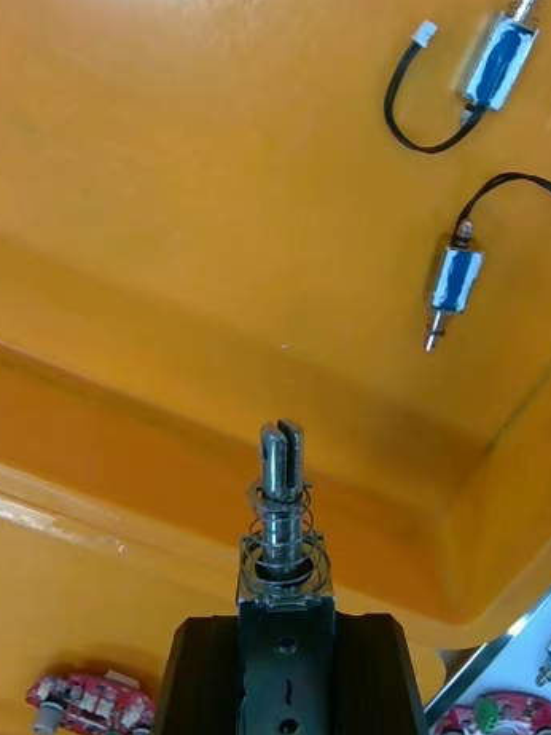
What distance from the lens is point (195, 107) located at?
0.777ft

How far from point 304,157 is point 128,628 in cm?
29.9

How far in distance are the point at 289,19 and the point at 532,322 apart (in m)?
0.162

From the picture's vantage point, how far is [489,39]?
0.213m

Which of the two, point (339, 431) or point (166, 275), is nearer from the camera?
point (166, 275)

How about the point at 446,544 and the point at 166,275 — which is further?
the point at 446,544

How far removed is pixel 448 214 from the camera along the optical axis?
0.253 m

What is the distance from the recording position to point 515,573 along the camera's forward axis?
264 mm

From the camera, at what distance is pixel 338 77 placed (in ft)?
0.751

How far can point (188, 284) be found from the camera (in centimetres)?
27.4

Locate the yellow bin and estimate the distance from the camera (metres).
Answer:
(164, 165), 0.248 metres

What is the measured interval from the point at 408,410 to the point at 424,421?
0.010m

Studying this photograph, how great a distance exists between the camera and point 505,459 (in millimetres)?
300

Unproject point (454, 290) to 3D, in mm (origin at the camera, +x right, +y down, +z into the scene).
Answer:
(73, -31, 252)

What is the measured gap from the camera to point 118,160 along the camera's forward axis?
0.248 m

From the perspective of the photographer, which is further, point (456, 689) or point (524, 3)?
point (456, 689)

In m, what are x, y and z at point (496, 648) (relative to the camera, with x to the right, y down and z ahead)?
(0.120, 0.153, 0.343)

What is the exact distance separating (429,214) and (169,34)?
4.79 inches
